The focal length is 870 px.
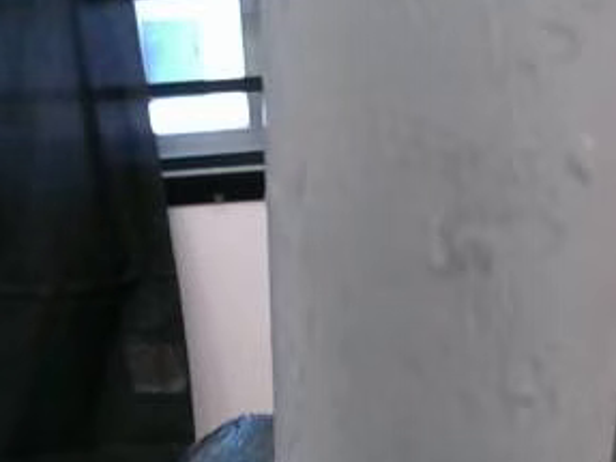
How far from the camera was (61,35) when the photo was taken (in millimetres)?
859

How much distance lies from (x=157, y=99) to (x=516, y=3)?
89.9cm

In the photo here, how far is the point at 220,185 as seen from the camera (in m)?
0.956

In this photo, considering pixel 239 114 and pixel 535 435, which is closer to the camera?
pixel 535 435

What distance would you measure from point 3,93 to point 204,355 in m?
0.353

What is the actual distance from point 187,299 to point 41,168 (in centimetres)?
21.0

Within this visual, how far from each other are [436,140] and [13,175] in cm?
88.2

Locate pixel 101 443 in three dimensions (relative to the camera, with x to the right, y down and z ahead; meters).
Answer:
(-0.226, 0.233, 0.944)

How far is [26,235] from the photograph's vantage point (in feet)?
2.916

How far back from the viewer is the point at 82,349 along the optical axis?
0.920 metres

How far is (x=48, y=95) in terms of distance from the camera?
87.7 centimetres

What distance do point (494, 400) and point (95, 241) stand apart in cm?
87.9

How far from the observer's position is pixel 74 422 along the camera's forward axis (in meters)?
0.934

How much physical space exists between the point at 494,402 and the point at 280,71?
0.027 m

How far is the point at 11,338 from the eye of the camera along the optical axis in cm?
90.3

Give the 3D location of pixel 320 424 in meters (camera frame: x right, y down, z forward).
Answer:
(0.001, 0.013, 0.058)

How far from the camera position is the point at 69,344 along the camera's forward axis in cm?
91.6

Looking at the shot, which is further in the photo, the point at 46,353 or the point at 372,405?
the point at 46,353

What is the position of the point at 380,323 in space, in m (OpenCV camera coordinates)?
(0.005, 0.006, 0.056)

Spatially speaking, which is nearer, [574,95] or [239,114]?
[574,95]

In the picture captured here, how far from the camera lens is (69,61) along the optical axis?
874 millimetres
